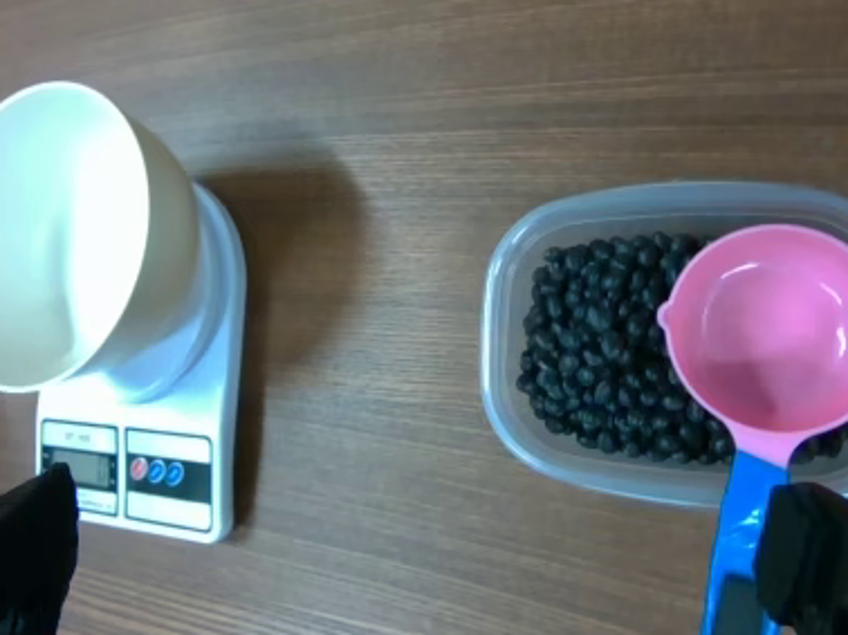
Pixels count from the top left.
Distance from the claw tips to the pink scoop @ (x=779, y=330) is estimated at 22.5 centimetres.
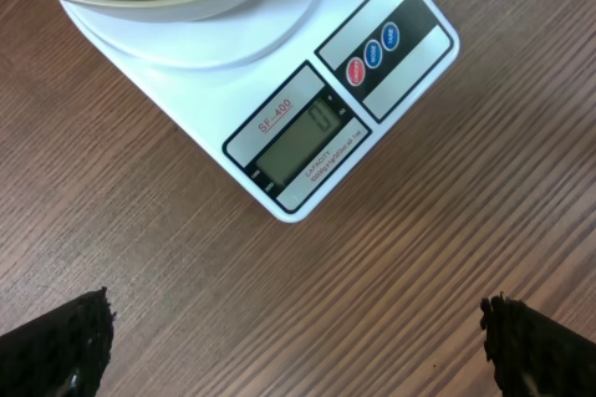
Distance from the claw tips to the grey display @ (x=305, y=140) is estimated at 14.0 centimetres.
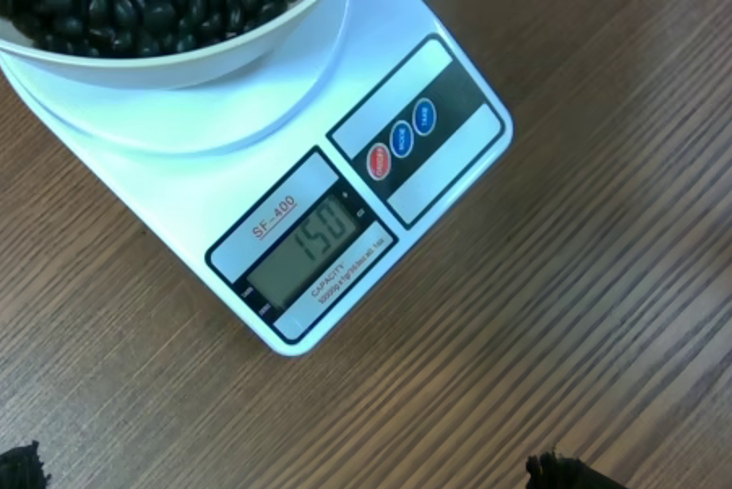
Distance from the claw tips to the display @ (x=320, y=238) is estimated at 14.4 centimetres.
